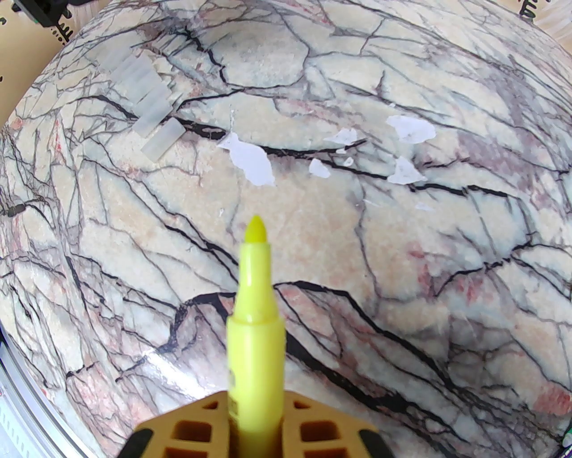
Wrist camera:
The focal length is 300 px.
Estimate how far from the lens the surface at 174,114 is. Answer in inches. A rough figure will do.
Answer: Roughly 9 in.
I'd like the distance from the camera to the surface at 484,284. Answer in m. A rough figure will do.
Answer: 0.14 m, roughly.
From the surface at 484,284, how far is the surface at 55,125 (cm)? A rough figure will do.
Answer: Approximately 44 cm.
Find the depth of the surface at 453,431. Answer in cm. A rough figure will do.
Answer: About 11 cm from the camera.
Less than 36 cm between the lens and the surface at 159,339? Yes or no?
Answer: Yes.
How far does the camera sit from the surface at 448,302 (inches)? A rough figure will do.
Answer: Close to 5 in.
